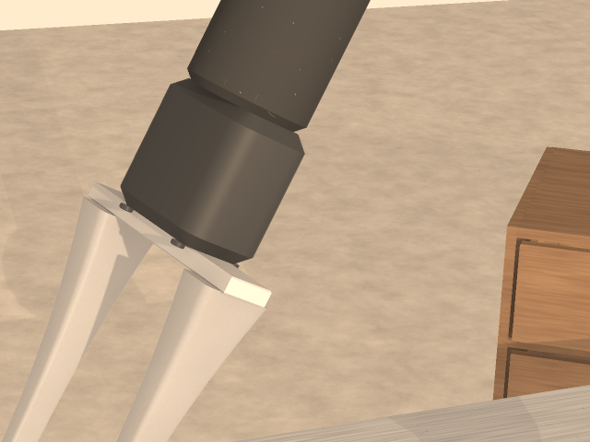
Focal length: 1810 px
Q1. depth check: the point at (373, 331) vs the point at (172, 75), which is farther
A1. The point at (172, 75)

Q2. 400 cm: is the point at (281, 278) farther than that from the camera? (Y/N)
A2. N

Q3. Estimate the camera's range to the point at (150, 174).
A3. 59 cm

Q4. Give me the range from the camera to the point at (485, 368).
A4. 293 cm

